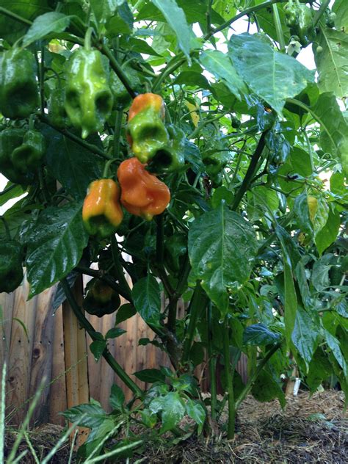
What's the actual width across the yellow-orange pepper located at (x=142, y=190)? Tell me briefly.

Probably around 39 mm.

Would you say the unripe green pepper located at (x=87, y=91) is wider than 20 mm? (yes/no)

Yes

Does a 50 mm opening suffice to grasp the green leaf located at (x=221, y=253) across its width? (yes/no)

No

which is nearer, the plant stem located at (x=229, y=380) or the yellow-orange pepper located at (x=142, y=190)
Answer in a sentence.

The yellow-orange pepper is in front.

